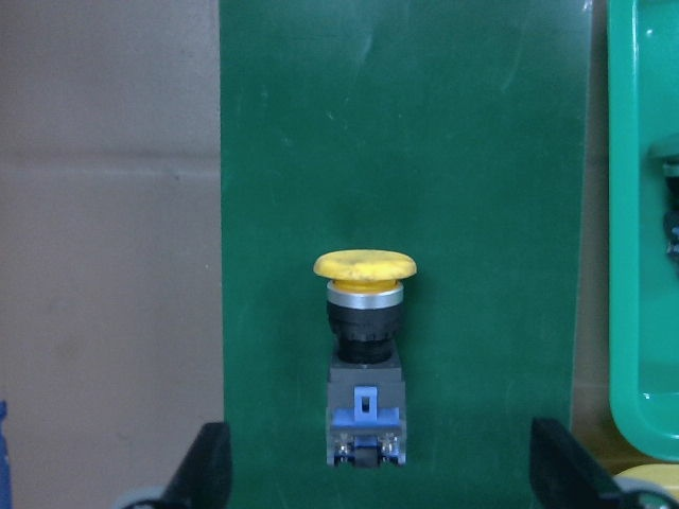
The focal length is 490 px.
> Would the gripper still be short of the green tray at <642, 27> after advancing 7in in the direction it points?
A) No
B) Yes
A)
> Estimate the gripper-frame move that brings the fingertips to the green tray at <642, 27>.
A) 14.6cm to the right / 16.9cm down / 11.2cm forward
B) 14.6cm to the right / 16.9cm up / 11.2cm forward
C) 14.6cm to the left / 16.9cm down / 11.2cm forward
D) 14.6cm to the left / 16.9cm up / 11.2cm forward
B)
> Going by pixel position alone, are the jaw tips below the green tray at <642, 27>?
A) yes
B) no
A)
